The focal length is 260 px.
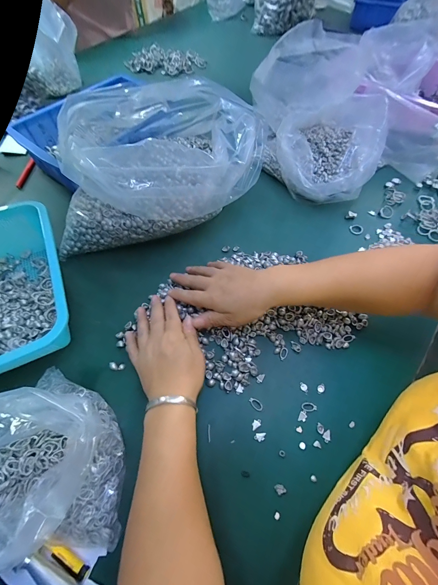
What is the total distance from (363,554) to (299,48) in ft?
2.373

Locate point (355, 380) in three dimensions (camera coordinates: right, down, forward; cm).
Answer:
(17.7, 11.3, 34.0)

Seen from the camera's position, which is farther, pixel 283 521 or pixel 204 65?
pixel 204 65

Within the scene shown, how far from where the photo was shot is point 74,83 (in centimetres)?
73.9

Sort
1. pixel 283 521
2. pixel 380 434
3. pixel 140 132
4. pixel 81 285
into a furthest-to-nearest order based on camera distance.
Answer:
1. pixel 140 132
2. pixel 81 285
3. pixel 283 521
4. pixel 380 434

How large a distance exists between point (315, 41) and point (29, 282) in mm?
686

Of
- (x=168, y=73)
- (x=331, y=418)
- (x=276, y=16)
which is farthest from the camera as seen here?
(x=276, y=16)

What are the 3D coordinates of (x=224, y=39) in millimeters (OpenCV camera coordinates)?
(21, -968, 1011)

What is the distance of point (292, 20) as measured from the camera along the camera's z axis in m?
0.872

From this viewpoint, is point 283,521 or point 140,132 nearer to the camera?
point 283,521

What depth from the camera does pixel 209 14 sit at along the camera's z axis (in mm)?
995

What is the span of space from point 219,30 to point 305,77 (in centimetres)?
71.4

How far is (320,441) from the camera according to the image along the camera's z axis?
11.97 inches

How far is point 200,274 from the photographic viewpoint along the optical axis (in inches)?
15.39

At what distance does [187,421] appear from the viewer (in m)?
0.273

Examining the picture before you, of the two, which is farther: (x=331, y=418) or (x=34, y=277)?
(x=34, y=277)

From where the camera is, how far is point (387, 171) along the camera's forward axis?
528 mm

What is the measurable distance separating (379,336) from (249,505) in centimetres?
26.7

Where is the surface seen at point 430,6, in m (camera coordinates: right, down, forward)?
(0.443, -0.596, 0.547)

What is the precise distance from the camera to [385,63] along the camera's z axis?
1.790 ft

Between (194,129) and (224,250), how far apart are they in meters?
0.218

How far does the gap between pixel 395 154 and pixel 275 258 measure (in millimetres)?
363

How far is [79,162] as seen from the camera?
33.1 cm
